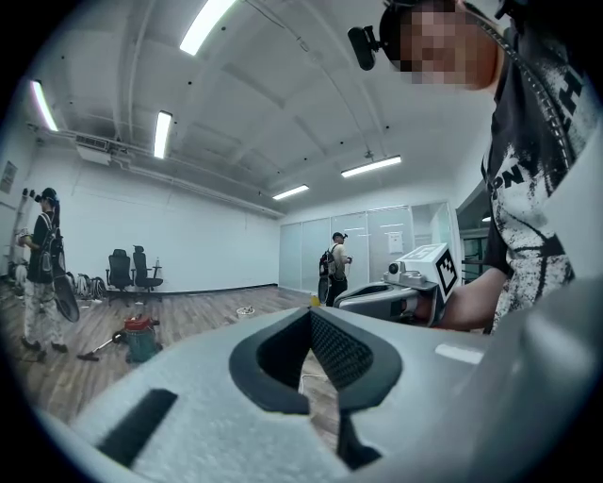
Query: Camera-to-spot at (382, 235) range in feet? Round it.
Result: That's 11 feet.
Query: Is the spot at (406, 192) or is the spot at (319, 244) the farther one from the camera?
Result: It would be the spot at (319, 244).
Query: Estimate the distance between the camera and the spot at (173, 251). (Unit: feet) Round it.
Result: Estimated at 9 feet.
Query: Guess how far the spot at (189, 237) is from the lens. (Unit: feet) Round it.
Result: Roughly 11 feet from the viewpoint.
